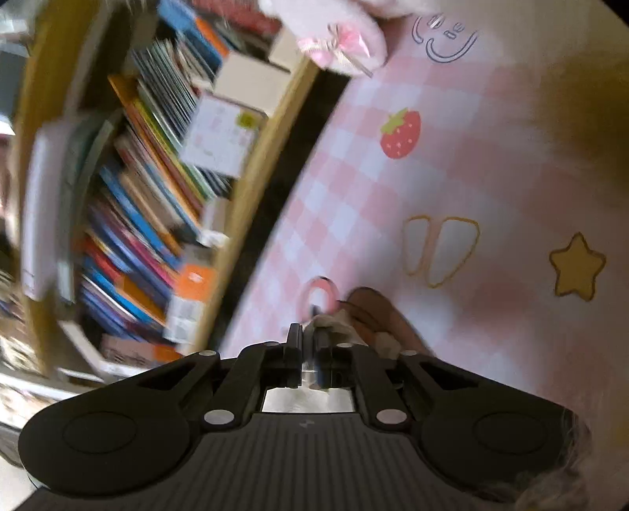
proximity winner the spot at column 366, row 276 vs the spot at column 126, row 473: the spot at column 126, row 473
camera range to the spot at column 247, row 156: 12.8 in
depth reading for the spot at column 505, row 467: 1.4 in
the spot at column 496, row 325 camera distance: 4.2 in
